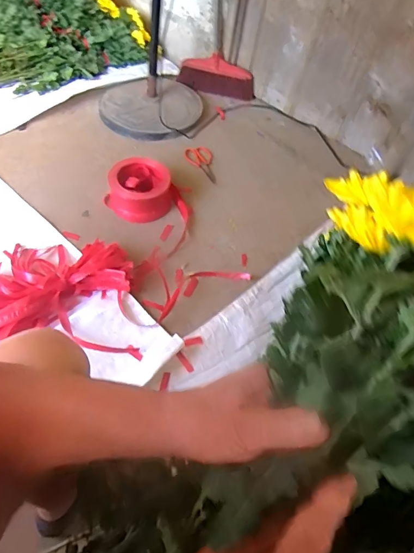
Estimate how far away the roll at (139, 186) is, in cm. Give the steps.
Edge pixels: (104, 199), (173, 199)
Actual span ≈ 21.8 cm
Span in pixels = 173 - 104 = 69 px
Focal length ≈ 390 px
Depth = focal length · actual span / span in pixels = 390 · 21.8 / 69 = 123.2 cm
